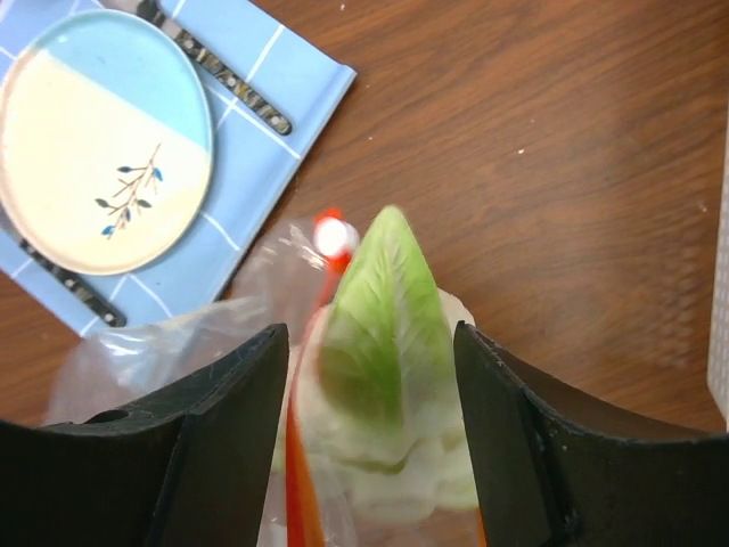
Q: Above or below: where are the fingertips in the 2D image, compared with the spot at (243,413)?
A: Above
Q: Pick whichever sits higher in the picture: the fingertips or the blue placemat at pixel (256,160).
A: The blue placemat at pixel (256,160)
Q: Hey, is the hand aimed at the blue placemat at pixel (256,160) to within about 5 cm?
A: No
